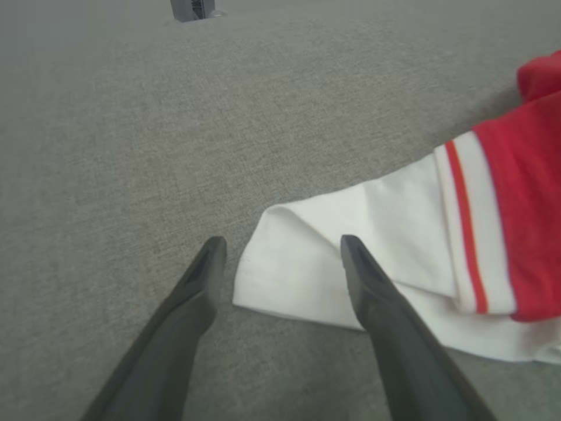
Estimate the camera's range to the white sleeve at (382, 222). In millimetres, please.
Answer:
116
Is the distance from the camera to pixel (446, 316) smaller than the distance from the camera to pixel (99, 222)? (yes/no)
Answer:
Yes
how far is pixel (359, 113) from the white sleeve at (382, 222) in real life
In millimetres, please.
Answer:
77
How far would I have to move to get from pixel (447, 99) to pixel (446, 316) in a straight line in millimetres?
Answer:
139
